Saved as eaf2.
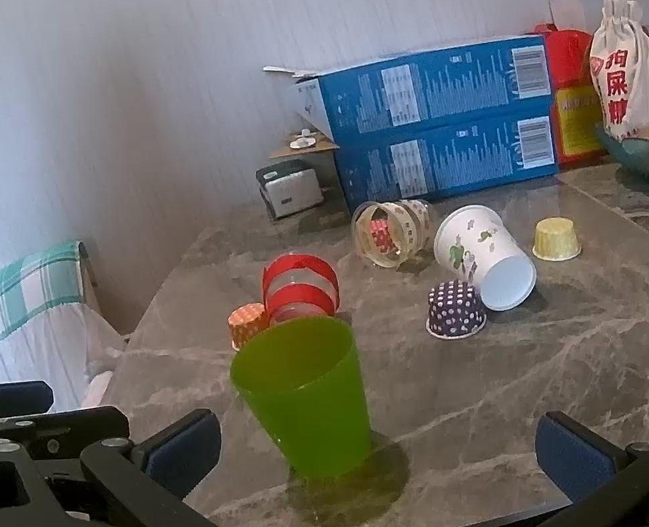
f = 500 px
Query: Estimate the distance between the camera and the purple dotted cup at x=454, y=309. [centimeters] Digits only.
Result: 37.7
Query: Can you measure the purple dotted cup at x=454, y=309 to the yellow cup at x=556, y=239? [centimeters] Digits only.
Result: 14.6
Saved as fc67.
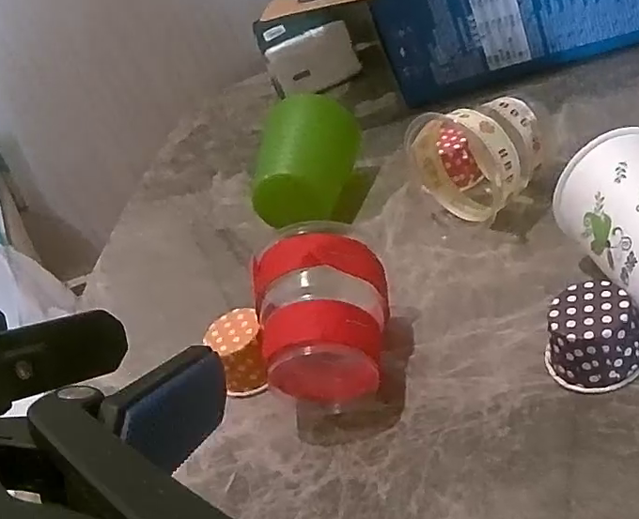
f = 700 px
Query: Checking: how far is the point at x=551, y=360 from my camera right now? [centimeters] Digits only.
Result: 30.7
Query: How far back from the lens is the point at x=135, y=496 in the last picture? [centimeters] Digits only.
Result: 7.3
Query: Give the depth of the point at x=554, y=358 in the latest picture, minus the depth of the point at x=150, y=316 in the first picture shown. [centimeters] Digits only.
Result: -31.2
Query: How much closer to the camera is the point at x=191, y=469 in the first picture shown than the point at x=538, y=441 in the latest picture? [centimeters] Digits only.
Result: 17.5
